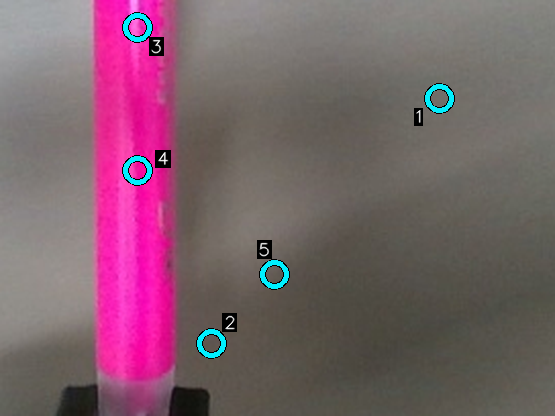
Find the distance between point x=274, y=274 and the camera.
Around 7.9 inches.
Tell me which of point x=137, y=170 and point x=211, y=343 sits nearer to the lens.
Point x=137, y=170.
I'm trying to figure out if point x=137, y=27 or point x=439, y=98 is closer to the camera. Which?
Point x=137, y=27.
